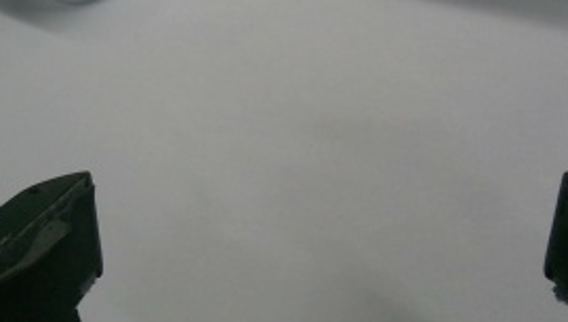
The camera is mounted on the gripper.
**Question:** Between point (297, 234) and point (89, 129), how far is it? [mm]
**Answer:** 111

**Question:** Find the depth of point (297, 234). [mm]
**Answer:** 163

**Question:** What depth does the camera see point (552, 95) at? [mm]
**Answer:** 185

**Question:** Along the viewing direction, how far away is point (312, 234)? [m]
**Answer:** 0.163

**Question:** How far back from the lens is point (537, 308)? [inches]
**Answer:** 5.4

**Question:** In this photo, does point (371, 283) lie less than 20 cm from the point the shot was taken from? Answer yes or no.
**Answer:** yes

